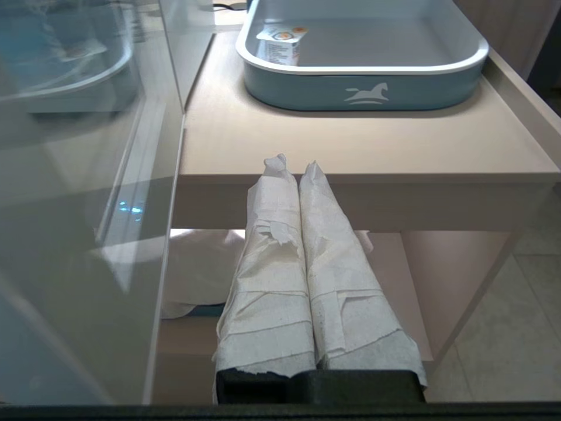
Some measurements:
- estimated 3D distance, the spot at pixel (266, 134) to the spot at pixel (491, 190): 0.28 m
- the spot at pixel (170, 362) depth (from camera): 0.84 m
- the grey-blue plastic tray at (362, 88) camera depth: 0.50 m
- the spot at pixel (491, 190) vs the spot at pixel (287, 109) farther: the spot at pixel (287, 109)
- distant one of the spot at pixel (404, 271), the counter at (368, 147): the spot at pixel (404, 271)
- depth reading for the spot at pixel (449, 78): 0.49 m
